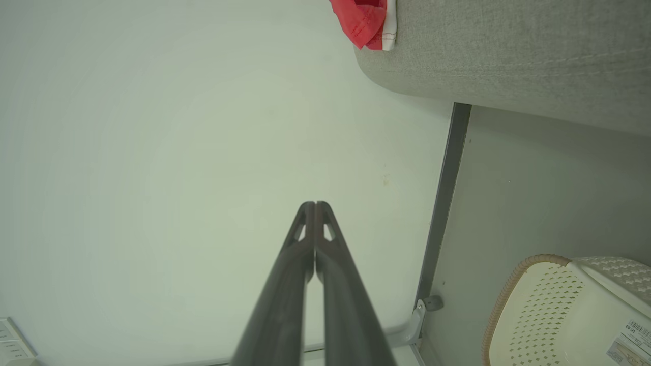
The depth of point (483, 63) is 0.18 meters.
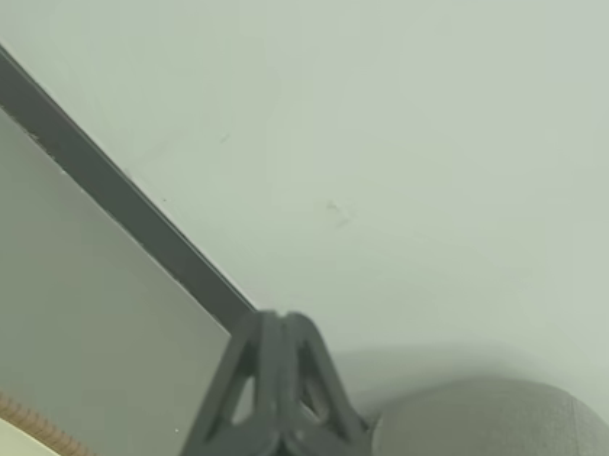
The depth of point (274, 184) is 0.70 meters.
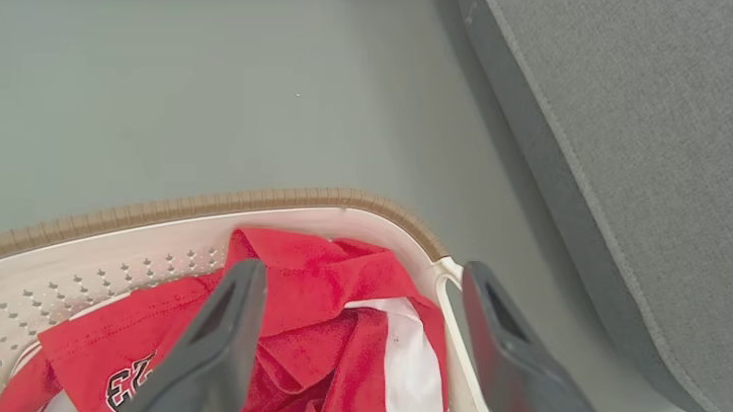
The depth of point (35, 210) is 0.38 meters.
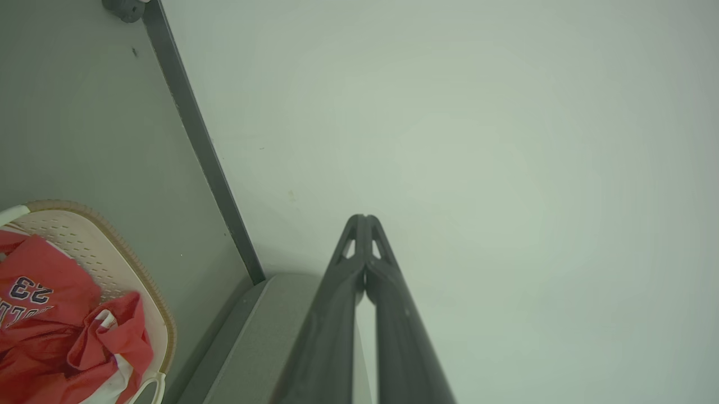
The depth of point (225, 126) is 0.60 meters.
